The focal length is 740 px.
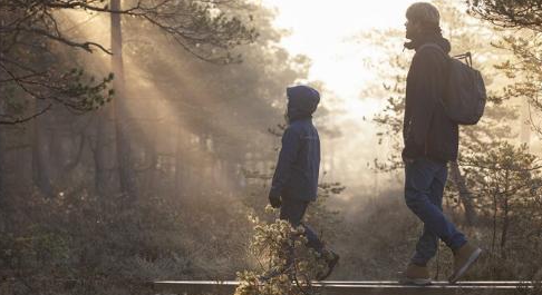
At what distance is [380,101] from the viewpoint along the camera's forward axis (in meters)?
48.0

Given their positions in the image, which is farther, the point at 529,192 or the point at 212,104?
the point at 212,104

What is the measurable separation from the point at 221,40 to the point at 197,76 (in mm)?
17605

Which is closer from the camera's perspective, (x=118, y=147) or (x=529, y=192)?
(x=529, y=192)

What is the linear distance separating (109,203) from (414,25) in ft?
50.6

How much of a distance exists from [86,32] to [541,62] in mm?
23156

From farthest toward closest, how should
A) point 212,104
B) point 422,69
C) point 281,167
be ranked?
point 212,104 > point 281,167 > point 422,69

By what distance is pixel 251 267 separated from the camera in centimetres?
1234

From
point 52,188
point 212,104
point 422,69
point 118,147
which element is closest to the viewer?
point 422,69

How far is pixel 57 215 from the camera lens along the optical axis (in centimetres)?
1781

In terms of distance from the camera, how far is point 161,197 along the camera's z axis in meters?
25.4

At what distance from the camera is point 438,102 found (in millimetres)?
7461

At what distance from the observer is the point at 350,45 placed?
31.8 meters

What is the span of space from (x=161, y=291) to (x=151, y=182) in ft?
101

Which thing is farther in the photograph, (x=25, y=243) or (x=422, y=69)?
(x=25, y=243)

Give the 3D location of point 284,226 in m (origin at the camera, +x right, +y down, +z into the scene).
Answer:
(0.13, 0.74, 6.93)

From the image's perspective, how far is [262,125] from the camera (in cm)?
5022

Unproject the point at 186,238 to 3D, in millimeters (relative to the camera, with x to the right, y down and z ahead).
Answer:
(-1732, 1888, 15467)

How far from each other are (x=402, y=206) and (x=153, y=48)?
13298mm

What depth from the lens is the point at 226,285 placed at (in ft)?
28.6

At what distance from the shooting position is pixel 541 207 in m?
11.1

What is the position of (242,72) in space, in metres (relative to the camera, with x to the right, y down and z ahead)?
(-1.46, -3.87, 38.40)

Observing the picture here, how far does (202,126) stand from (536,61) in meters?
29.4
